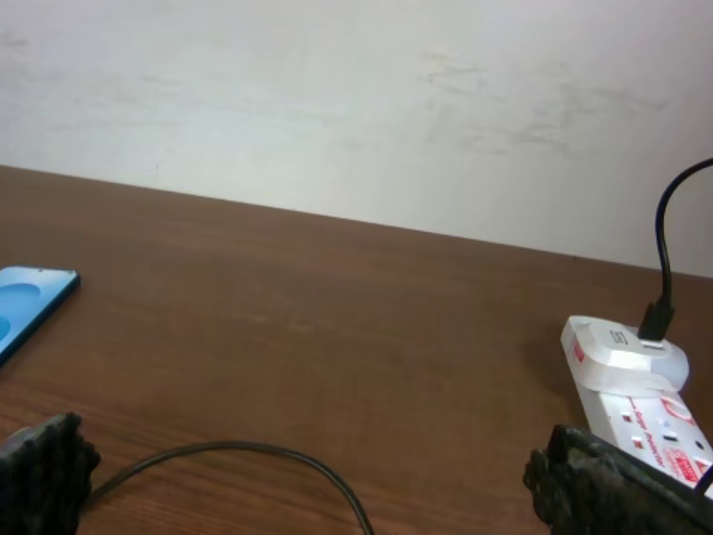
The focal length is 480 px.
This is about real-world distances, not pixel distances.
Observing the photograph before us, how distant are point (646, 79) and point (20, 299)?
0.640m

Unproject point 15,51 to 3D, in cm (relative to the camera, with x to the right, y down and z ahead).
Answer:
(-44.2, -28.1, 58.6)

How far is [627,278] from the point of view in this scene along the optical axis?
1.905 ft

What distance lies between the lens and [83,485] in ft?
0.295

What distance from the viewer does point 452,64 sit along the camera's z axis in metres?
0.535

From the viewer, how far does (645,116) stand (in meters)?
0.537

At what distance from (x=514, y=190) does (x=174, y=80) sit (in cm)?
43.7

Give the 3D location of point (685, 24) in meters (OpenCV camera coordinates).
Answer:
(0.321, -0.238, 0.495)

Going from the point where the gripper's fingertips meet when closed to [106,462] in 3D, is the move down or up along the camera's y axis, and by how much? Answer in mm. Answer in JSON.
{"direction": "down", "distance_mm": 82}

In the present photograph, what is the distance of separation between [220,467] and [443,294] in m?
0.287

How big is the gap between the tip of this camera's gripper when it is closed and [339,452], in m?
0.227

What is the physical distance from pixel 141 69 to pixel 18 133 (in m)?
0.225

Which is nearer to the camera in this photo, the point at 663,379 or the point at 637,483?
the point at 637,483

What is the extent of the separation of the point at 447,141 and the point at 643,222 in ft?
0.819

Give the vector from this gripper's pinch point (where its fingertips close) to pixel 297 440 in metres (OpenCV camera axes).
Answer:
(-0.030, 0.077, 0.215)

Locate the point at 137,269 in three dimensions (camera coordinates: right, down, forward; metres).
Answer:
(-0.219, 0.002, 0.466)

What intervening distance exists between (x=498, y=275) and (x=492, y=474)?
0.914 feet

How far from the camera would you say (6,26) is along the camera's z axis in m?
0.572

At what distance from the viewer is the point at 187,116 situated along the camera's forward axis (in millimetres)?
598

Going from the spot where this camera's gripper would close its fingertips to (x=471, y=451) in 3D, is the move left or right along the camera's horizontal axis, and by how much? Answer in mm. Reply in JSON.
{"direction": "right", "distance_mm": 83}

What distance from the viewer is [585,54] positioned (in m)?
0.517

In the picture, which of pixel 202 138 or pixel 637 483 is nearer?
pixel 637 483

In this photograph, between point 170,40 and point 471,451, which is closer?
point 471,451

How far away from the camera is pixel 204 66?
1.859ft

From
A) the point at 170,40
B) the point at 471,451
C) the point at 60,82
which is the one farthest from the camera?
the point at 60,82

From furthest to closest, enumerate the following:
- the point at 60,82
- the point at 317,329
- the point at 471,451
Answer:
the point at 60,82
the point at 317,329
the point at 471,451

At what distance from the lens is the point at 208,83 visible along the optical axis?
576 mm
